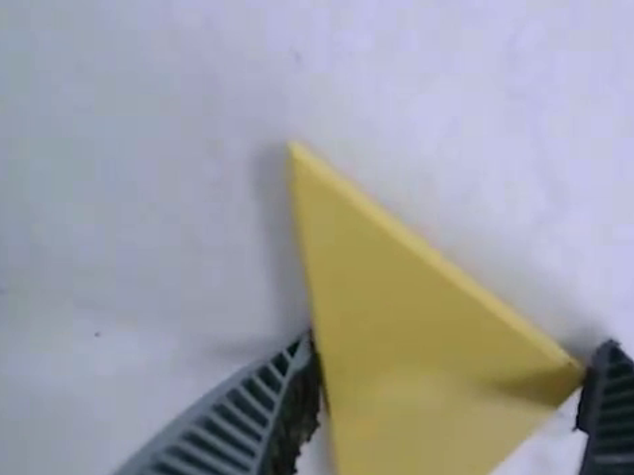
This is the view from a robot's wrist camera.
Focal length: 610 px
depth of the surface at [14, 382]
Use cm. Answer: 12.6
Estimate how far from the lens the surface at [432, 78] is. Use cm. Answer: 10.1
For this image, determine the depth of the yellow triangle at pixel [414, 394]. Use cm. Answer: 11.5
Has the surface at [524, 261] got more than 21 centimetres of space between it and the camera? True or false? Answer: false
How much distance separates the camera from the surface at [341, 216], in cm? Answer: 10.6
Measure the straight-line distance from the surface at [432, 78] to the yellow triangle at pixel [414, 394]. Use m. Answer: 0.058
